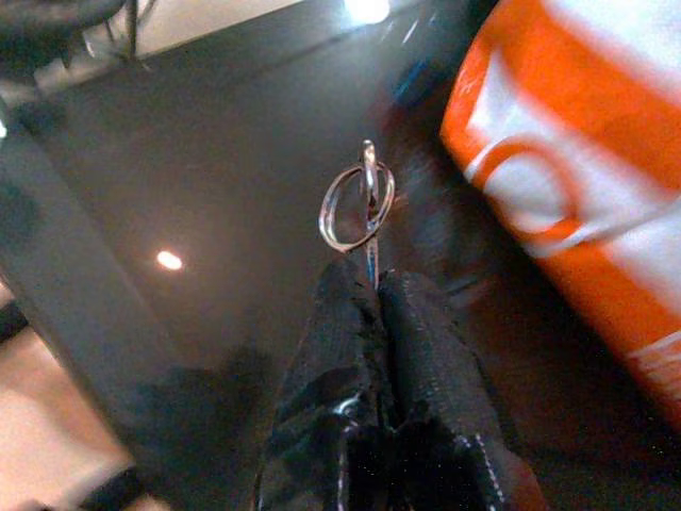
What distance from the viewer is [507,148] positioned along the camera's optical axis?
204 mm

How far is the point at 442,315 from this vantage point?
7.5 cm

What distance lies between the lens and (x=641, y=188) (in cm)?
16.4

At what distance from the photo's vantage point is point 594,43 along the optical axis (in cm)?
16.0

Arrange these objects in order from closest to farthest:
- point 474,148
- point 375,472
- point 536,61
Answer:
point 375,472 < point 536,61 < point 474,148

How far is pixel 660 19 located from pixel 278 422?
17.3 centimetres

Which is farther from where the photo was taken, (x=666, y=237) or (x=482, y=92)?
(x=482, y=92)

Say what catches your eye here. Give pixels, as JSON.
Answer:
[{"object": "keys", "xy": [360, 203]}]

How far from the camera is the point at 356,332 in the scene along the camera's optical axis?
0.216ft

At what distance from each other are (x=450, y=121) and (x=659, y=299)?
12.5cm

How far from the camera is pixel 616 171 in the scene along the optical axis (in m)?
0.168

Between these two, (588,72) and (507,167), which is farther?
(507,167)

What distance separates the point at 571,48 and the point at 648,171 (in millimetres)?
57

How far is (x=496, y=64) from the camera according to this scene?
0.202m

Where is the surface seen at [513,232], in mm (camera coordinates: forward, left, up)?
(224, -91, 9)

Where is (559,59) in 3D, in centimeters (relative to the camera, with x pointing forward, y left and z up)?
(17.3, -8.9, 7.8)

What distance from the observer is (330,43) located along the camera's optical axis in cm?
22.5
